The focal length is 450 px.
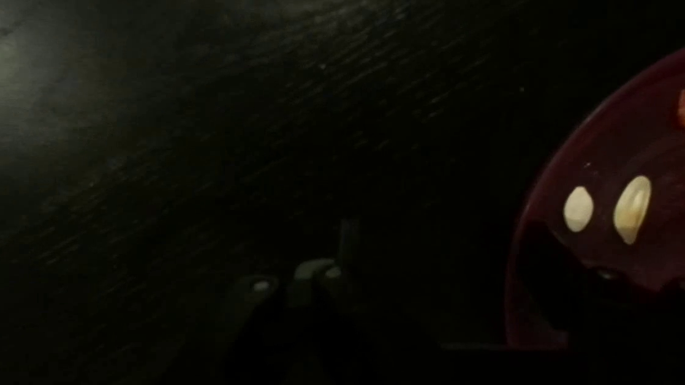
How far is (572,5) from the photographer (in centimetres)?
16.3

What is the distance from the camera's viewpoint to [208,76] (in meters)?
0.159

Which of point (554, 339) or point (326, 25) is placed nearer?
point (326, 25)

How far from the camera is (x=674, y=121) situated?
16.9 centimetres

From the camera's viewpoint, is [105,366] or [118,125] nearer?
[118,125]

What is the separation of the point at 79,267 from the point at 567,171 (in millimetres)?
189

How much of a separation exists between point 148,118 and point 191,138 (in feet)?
0.052

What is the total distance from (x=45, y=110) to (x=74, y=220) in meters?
0.040

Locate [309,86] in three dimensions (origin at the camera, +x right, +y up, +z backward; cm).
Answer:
(-1.2, 3.8, -16.2)

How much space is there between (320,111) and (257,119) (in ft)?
0.076

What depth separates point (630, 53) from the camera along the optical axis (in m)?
0.168

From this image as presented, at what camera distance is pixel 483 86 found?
16.7 cm

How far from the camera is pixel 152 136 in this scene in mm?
163

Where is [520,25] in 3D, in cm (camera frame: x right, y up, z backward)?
(6.5, 6.1, -16.3)

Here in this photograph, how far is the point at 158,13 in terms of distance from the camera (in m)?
0.153

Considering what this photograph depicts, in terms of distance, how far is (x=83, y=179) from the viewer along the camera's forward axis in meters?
0.164

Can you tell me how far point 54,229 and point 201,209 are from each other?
0.054 meters

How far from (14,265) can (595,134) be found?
0.734ft

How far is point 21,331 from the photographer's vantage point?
0.582 feet

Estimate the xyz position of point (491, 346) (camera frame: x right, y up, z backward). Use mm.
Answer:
(66, -68, -196)
